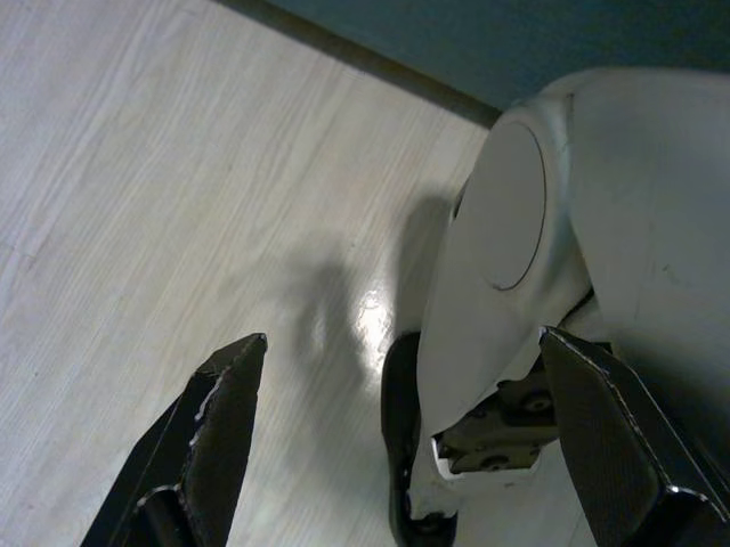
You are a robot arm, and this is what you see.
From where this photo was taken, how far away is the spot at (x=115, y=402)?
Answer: 18.5 inches
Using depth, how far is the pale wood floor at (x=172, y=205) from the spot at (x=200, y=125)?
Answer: 3.6 inches
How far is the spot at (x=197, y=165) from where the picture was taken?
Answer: 19.6 inches
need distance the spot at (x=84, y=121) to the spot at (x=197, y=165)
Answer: 5.2 inches
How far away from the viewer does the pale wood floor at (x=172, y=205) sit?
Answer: 19.4 inches
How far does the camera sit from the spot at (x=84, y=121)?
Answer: 19.7 inches
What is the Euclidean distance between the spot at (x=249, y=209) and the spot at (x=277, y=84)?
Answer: 5.6 inches
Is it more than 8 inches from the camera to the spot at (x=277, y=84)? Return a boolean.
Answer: True
